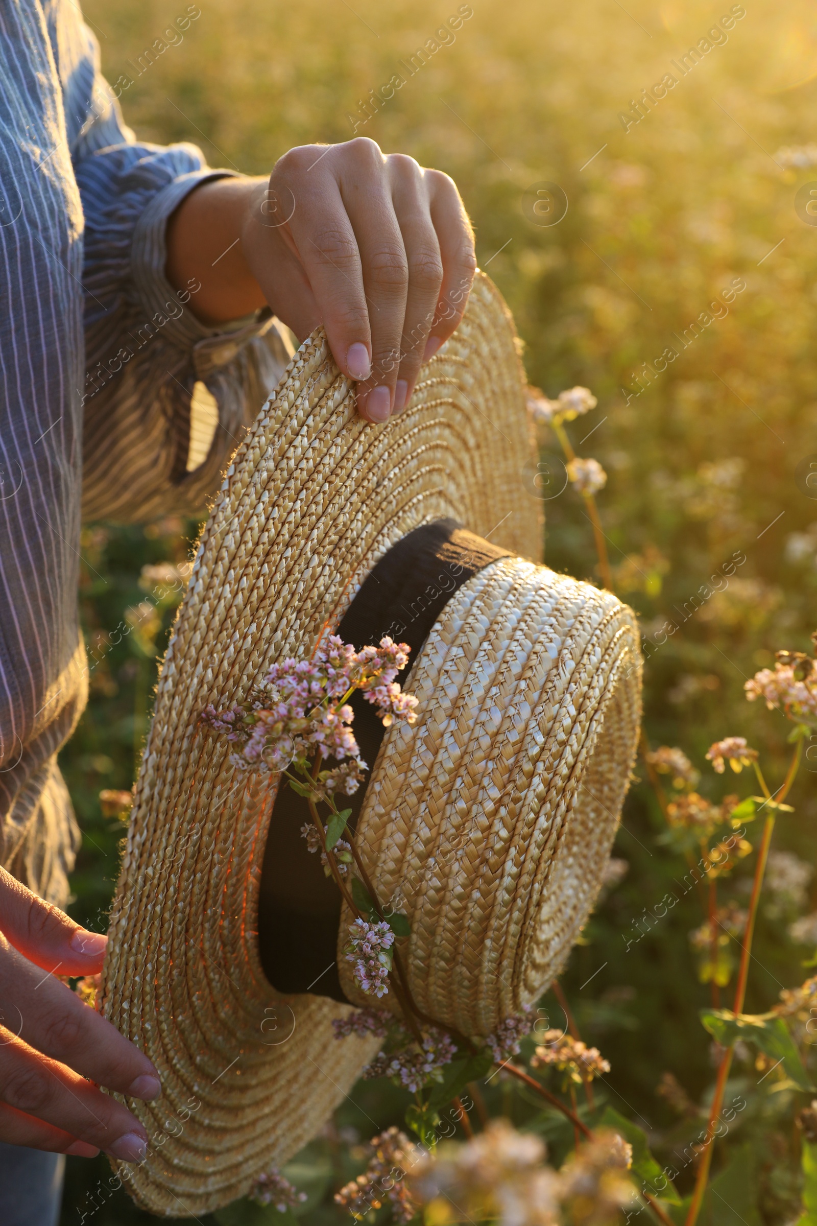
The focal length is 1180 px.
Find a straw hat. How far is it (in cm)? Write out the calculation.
Pixel: (431, 782)
Opposite edges: (225, 1202), (490, 282)
Size in the image = sqrt((490 - 225)**2 + (1202 - 282)**2) = 957 px
Real size ~ 35.0 cm
Distance = focal length * real size / size in the image = 1180 * 35.0 / 957 = 43.2 cm
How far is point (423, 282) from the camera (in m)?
0.440
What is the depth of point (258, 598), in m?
0.394
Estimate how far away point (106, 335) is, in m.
0.541
